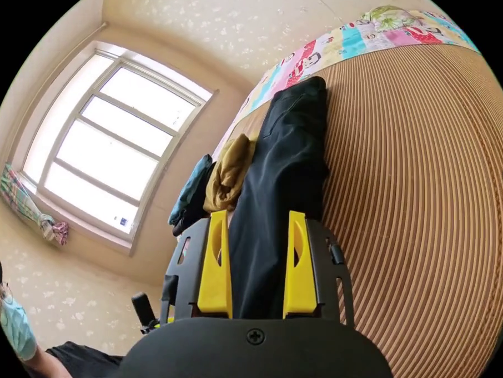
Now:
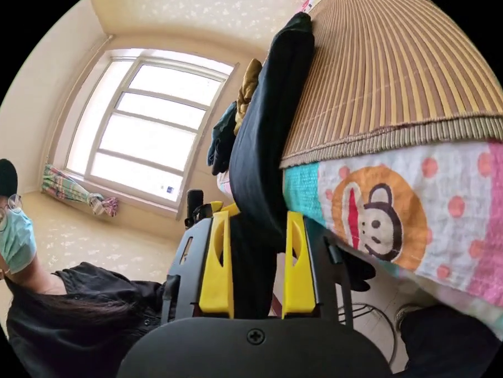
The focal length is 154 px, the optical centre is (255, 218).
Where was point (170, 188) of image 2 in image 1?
[123, 219]
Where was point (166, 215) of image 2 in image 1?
[118, 250]
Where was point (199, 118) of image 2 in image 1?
[164, 143]
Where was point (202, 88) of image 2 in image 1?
[175, 110]
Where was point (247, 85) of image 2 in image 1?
[228, 169]
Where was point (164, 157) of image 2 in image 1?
[121, 182]
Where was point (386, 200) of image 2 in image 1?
moved
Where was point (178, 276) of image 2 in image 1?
on the gripper
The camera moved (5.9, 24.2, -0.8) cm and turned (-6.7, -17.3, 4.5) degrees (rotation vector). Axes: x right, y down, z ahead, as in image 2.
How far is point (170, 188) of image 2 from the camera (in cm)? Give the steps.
Same point in image 1: (123, 219)
Lens distortion: too large to triangulate
Depth ≈ 141.9 cm
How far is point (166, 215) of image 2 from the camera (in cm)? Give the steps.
Same point in image 1: (118, 250)
Lens distortion: too large to triangulate
Depth ≈ 133.9 cm
